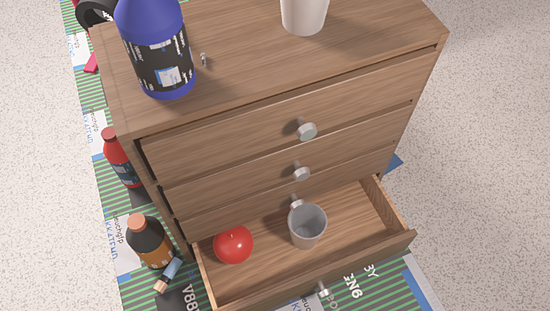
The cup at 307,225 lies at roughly eighty-six centimetres from the camera.
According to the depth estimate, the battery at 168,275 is eighty-one centimetres from the camera.
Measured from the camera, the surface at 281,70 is fifty centimetres away.
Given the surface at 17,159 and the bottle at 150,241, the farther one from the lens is the surface at 17,159.
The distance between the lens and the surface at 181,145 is forty-nine centimetres.
